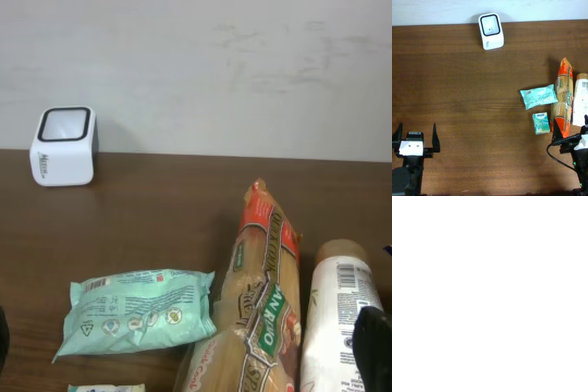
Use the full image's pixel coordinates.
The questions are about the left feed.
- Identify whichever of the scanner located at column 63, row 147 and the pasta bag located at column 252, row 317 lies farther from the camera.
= scanner
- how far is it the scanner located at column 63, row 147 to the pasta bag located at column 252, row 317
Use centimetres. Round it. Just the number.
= 38
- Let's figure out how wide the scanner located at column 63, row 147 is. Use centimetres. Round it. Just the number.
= 9
